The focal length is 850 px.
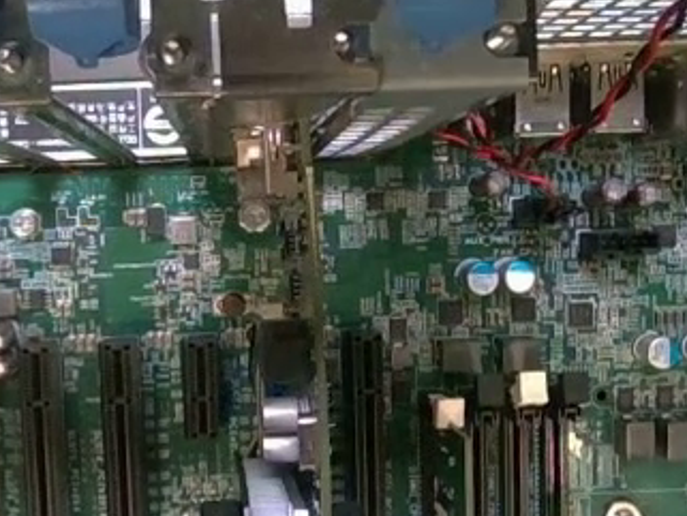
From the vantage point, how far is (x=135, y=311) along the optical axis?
21.0cm

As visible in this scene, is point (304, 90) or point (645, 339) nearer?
point (304, 90)

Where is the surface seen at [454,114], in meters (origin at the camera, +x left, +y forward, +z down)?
(-0.017, 0.134, -0.022)

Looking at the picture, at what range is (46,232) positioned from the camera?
0.677ft

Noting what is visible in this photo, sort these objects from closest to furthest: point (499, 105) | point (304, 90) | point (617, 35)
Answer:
1. point (304, 90)
2. point (617, 35)
3. point (499, 105)

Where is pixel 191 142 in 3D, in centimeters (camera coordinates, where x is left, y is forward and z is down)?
(3.1, 16.8, -2.3)

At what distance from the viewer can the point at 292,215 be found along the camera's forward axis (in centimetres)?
21.4

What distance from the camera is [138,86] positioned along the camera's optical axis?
0.349 feet

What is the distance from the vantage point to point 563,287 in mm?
225

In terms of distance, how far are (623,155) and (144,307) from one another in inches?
5.00

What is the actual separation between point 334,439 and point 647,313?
8.6 centimetres

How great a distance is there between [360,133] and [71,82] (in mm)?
62

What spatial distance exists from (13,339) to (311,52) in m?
0.13

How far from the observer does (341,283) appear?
21.7cm

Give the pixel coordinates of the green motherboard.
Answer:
(563, 283)

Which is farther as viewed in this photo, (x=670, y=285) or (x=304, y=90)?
(x=670, y=285)

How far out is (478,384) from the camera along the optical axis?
20.7 centimetres

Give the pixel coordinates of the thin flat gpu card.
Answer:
(279, 388)

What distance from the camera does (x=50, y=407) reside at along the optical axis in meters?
0.20
